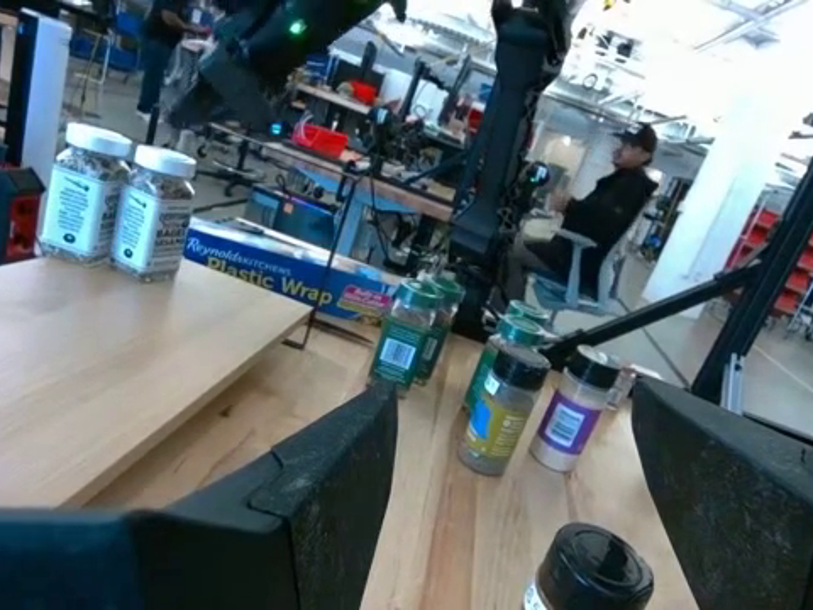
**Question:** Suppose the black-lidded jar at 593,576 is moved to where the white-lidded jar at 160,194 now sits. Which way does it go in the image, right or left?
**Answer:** left

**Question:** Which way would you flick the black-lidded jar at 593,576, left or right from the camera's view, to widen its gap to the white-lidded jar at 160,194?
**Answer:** right

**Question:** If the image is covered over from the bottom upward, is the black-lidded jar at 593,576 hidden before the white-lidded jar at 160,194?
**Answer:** yes

